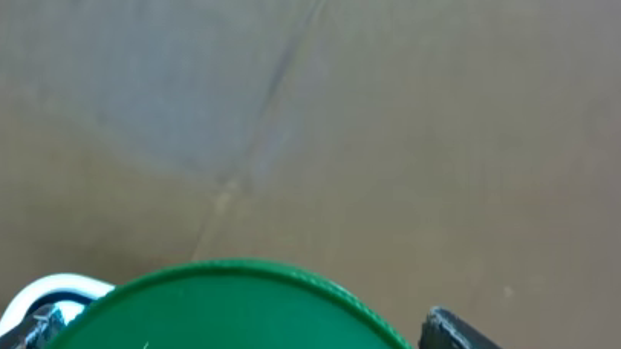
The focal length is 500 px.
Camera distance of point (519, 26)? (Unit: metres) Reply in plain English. 0.238 metres, roughly.
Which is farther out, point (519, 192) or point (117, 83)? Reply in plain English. That's point (519, 192).
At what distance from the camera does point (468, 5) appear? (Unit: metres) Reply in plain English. Maybe 0.229 metres.
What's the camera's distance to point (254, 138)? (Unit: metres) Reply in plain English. Estimated at 0.247 metres.
